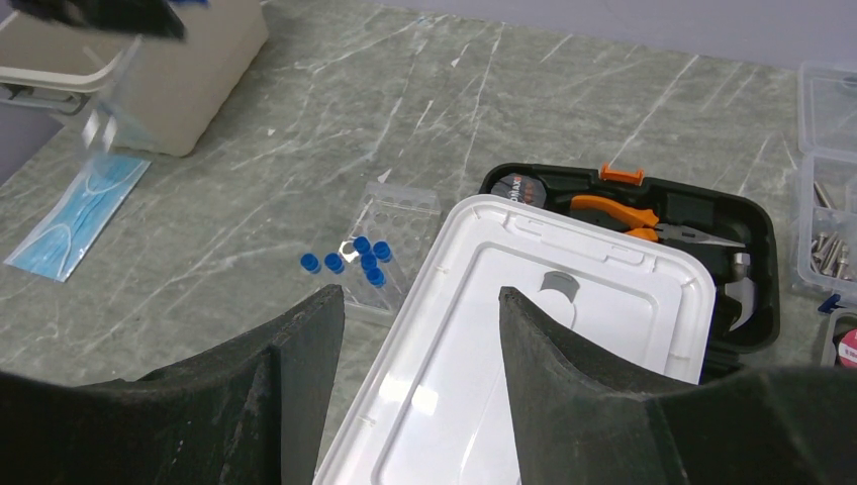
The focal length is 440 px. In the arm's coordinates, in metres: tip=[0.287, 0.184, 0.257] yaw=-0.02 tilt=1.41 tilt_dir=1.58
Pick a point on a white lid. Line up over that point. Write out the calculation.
White lid: at (423, 433)
Spot straight below the gripper: (477, 407)
Offset right in the picture ≈ -0.040 m
Offset up in the picture ≈ -0.018 m
Picture right, in the arm's axes = (cos(yaw), sin(yaw)) = (cos(-0.02), sin(-0.02)) = (1.000, -0.020)
Picture up, in the arm's axes = (-sin(yaw), cos(yaw)) = (0.020, 1.000)
Move = offset right · picture right + offset up · picture up = -0.040 · (1.000, -0.020) + (-0.018) · (0.020, 1.000) = (-0.040, -0.017) m
Goal = tip + move = (0.287, 0.184) + (-0.040, -0.017) = (0.247, 0.167) m
Length of the move = √((-0.040)² + (-0.017)²) = 0.043 m
Lined up before moving (within 0.02 m)? 0.043 ≥ 0.02, so no
